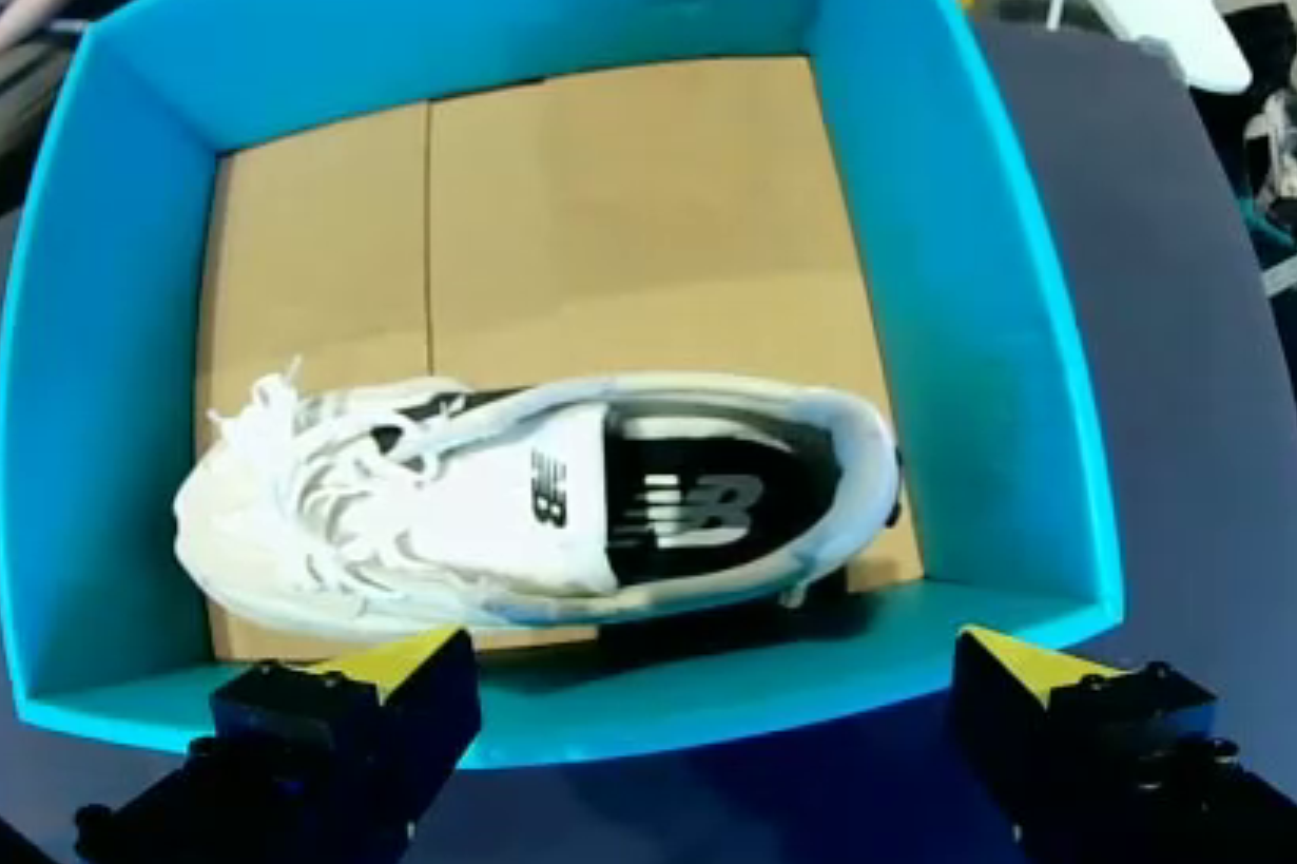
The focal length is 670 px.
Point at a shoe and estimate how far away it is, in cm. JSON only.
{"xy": [596, 501], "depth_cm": 17.6}
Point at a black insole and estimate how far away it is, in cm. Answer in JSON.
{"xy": [694, 504], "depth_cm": 24.4}
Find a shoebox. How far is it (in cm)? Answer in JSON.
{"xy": [577, 172], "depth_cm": 31.3}
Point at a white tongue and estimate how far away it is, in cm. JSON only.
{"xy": [514, 511], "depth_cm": 18.1}
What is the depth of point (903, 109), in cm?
24.2
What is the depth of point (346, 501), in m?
0.191
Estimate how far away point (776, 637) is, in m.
0.224
